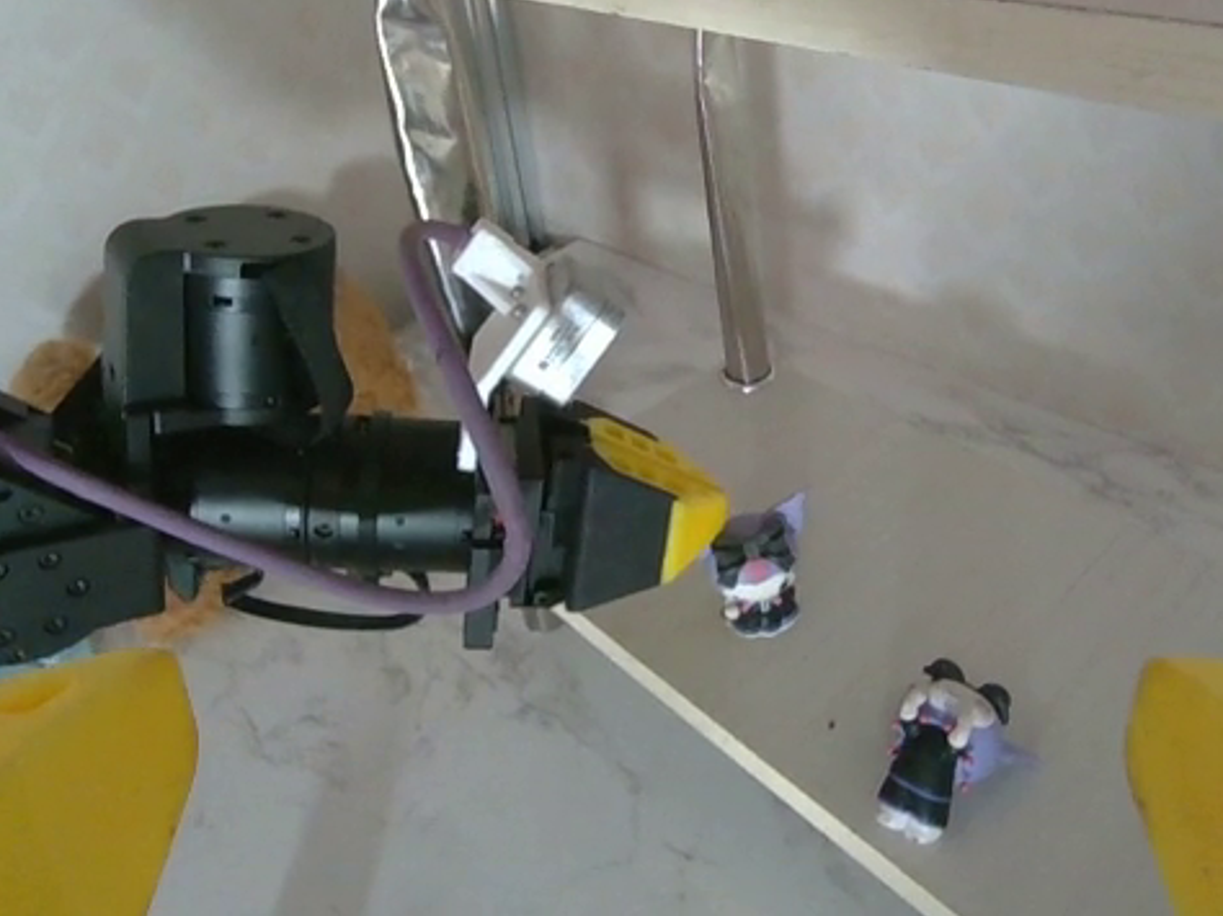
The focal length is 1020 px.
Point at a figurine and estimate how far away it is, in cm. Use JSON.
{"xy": [948, 731], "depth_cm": 33.5}
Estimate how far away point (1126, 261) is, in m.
0.548
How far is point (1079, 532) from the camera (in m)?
0.449
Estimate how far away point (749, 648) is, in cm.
41.4
